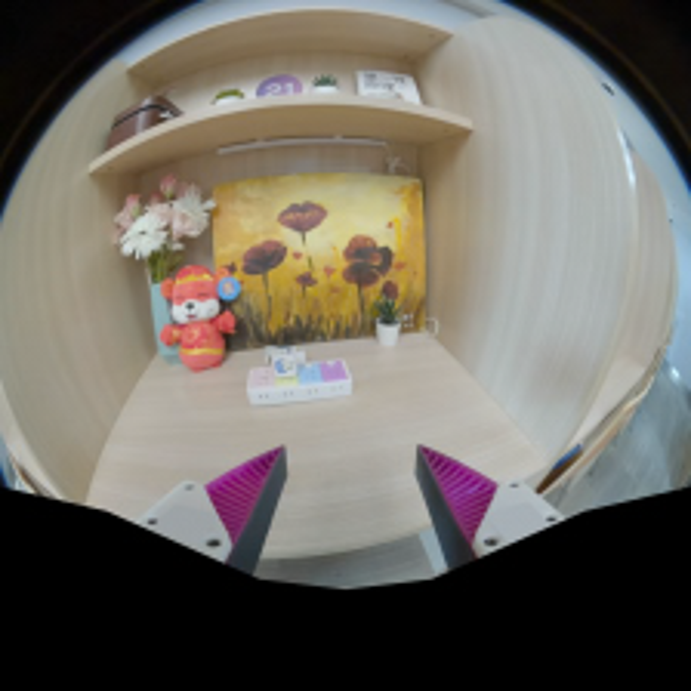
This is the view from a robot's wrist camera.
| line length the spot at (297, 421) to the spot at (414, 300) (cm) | 41.0 |
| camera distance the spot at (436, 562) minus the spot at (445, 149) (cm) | 23.2 |
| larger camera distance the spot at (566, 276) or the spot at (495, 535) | spot at (566, 276) |
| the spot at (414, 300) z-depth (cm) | 65.0 |
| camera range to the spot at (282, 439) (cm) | 38.7 |
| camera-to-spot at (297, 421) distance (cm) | 42.3 |
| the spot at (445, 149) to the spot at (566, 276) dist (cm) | 38.6 |
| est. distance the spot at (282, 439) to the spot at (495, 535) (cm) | 36.7 |
